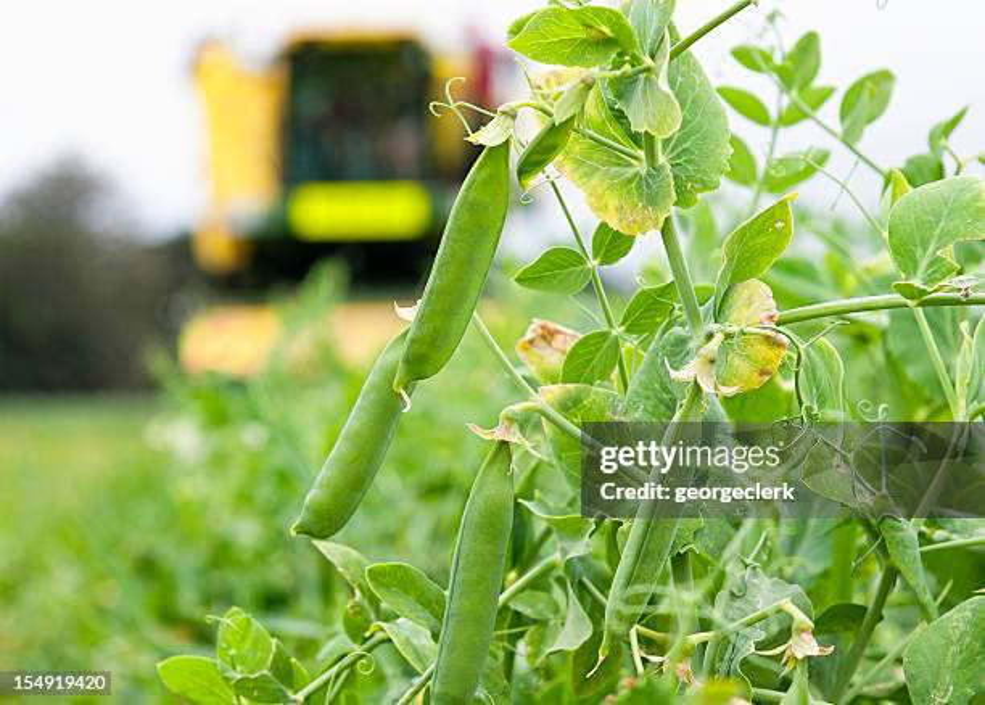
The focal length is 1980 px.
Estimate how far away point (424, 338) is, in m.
0.552
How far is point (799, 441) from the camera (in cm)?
59.2
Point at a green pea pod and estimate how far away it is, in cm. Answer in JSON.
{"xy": [644, 546], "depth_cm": 54.9}
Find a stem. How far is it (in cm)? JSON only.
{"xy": [594, 282], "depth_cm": 62.9}
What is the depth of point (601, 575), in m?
0.632
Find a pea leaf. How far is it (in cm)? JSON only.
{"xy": [696, 132], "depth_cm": 59.8}
